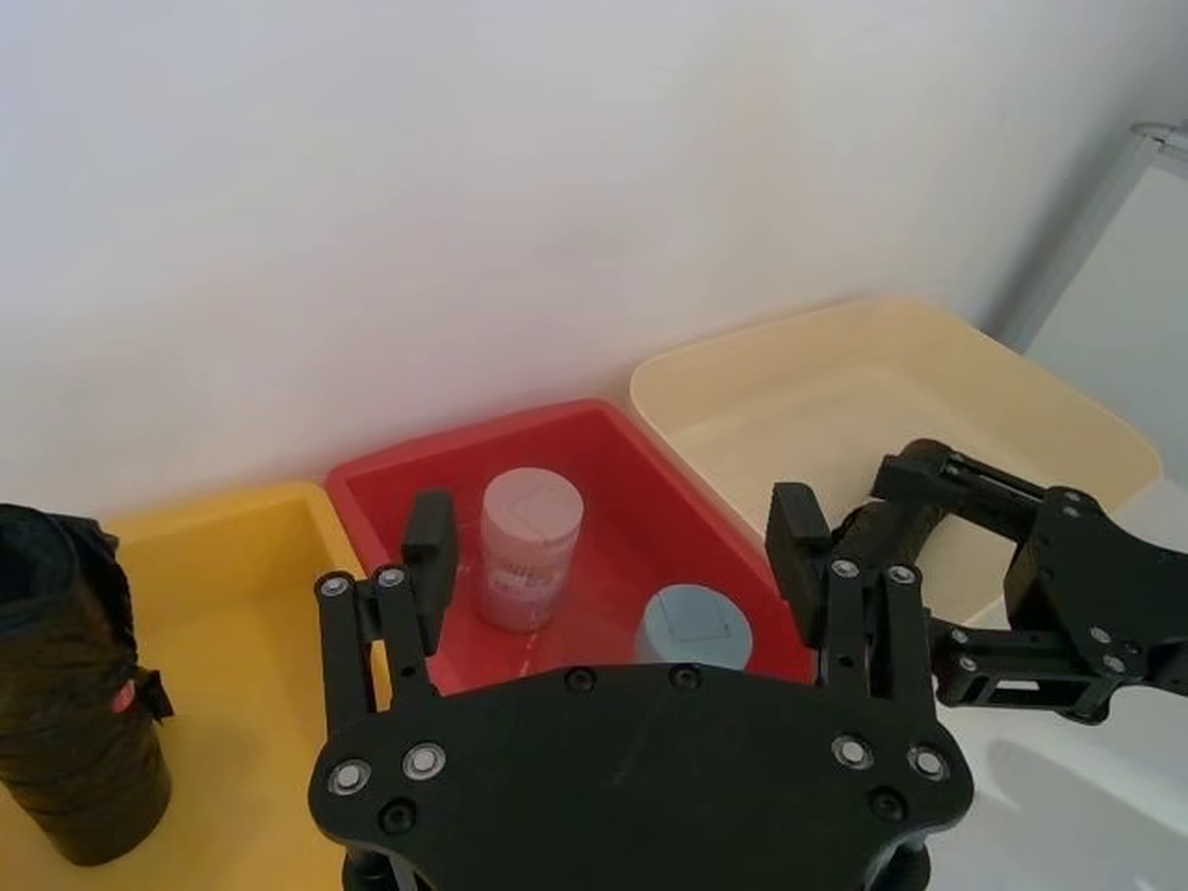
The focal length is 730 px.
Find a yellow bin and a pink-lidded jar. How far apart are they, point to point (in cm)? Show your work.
Yellow bin: pixel (225, 567), depth ≈ 36.6 cm
Pink-lidded jar: pixel (533, 505), depth ≈ 37.6 cm
Offset across the image ≈ 15.8 cm
Depth offset = 37.6 − 36.6 = 1.0 cm
Distance = √(offset across the image² + depth offset²) = √(15.8² + 1.0²) = 15.8 cm
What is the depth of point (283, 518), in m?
0.369
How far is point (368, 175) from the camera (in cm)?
30.8
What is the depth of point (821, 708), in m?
0.111
